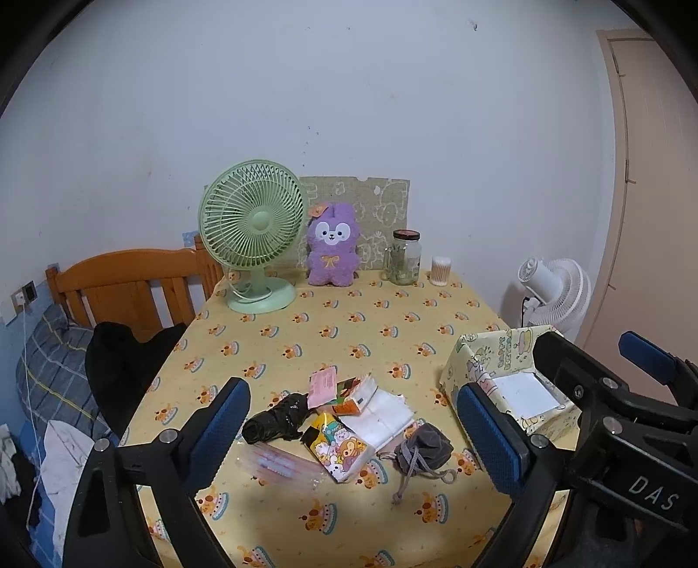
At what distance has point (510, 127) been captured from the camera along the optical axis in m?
0.631

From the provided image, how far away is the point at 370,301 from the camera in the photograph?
63.2cm

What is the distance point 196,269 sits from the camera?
718mm

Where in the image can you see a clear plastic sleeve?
(279,465)

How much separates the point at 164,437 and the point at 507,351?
412mm

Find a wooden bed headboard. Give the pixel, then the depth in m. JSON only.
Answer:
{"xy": [130, 284], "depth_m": 0.696}

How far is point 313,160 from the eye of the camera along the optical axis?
0.654m

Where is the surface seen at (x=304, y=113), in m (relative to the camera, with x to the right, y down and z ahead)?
(-0.128, -0.519, 0.586)

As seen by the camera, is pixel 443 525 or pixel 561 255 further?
pixel 561 255

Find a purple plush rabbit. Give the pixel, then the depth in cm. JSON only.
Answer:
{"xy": [332, 246], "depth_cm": 67.1}

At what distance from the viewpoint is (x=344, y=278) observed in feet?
2.291

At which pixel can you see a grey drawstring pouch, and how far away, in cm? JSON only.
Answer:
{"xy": [422, 446], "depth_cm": 24.4}

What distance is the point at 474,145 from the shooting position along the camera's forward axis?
0.664 meters

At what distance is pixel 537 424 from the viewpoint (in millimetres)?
195

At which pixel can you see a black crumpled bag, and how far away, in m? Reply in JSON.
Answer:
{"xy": [275, 419], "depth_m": 0.278}

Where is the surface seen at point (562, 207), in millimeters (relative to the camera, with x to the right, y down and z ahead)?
(836, -391, 773)

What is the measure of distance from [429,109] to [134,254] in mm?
1022

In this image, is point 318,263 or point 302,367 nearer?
point 302,367

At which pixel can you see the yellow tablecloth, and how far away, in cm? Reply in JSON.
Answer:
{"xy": [349, 331], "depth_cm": 51.9}

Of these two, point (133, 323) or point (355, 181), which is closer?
point (355, 181)

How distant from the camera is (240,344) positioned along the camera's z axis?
0.467 meters

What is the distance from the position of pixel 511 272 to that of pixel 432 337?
2.020ft

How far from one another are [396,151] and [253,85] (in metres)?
0.458
